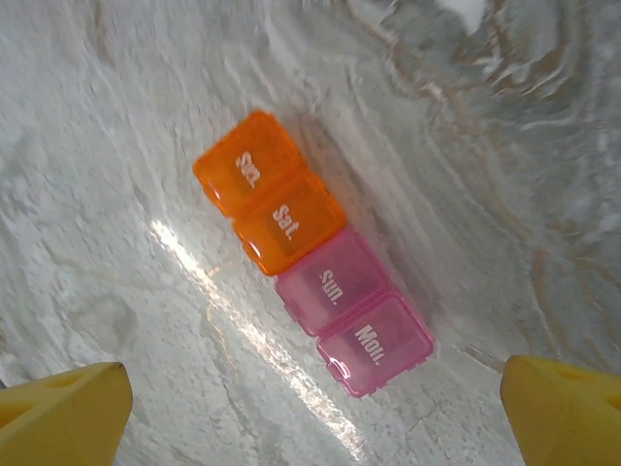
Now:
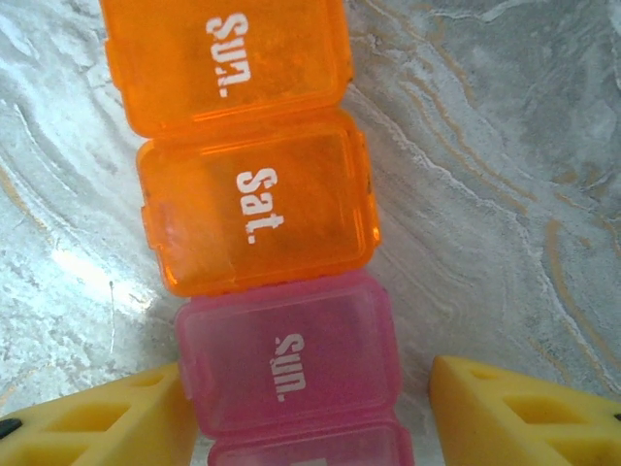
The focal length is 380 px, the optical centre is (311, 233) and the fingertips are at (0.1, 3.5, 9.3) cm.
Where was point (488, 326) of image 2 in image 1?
[488, 303]
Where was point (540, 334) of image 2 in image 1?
[520, 316]
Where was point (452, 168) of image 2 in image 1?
[485, 205]
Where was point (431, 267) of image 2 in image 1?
[461, 259]
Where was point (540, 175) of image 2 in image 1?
[538, 221]
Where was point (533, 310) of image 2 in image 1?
[518, 300]
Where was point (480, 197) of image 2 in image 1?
[499, 226]
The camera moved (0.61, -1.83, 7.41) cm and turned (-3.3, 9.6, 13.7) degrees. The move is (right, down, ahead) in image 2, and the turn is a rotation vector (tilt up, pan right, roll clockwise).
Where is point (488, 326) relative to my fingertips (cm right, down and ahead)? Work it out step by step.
In image 1: (488, 303)
Lens distortion: small
Without the rotation = (488, 303) rotated by (3.3, -9.6, -13.7) degrees = (423, 244)
Parallax in y = 244 − 326 = -82 px
Pixels from centre = 244 − 233 = 11 px
Depth = (focal length × move down − pixels from centre × move ahead) ÷ parallax = (380 × (-1.83) − 11 × 7.41) ÷ (-82) = (-695.4 − 81.51) ÷ (-82) = -776.91 ÷ (-82) = 9.5 cm
Right of the camera = (x − centre x) × depth ÷ focal length = (488 − 311) × 9.5 ÷ 380 = 4.4 cm
Down from the camera = (y − centre y) × depth ÷ focal length = (326 − 233) × 9.5 ÷ 380 = 2.3 cm
Offset = (right, down, depth) − fingertips = (4.4, 2.3, 9.5) − (0.1, 3.5, 9.3) = (4.3, -1.2, 0.2) cm
Would closing now pinch that exact spot? maybe
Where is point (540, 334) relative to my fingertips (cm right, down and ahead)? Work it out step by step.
In image 1: (520, 316)
Lens distortion: small
Without the rotation = (520, 316) rotated by (3.3, -9.6, -13.7) degrees = (453, 248)
Parallax in x = 453 − 540 = -87 px
Pixels from centre = 453 − 311 = 142 px
Depth = (focal length × move right − pixels from centre × move ahead) ÷ parallax = (380 × 0.61 − 142 × 7.41) ÷ (-87) = (231.8 − 1052.22) ÷ (-87) = -820.42 ÷ (-87) = 9.4 cm
Right of the camera = (x − centre x) × depth ÷ focal length = (540 − 311) × 9.4 ÷ 380 = 5.7 cm
Down from the camera = (y − centre y) × depth ÷ focal length = (334 − 233) × 9.4 ÷ 380 = 2.5 cm
Offset = (right, down, depth) − fingertips = (5.7, 2.5, 9.4) − (0.1, 3.5, 9.3) = (5.6, -1.0, 0.1) cm
Would closing now pinch that exact spot? no
